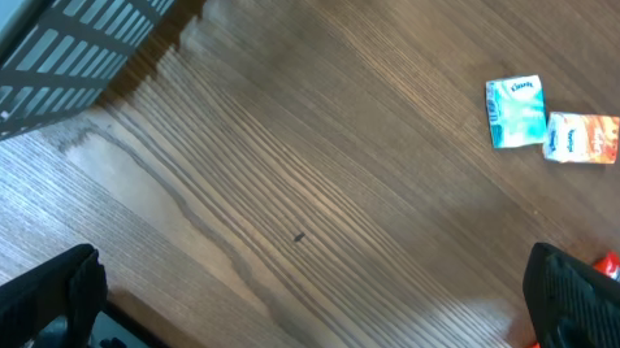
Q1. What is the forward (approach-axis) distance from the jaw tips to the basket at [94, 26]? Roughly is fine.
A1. 18cm in the pointing direction.

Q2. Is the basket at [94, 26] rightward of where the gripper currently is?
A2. no

